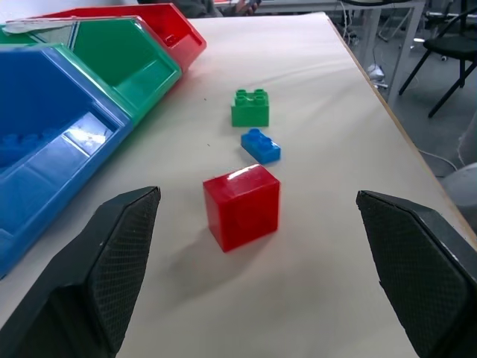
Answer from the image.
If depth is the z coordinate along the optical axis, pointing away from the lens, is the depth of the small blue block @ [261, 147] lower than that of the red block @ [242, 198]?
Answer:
No.
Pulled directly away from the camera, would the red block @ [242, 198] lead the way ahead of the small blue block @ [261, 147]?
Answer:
No.
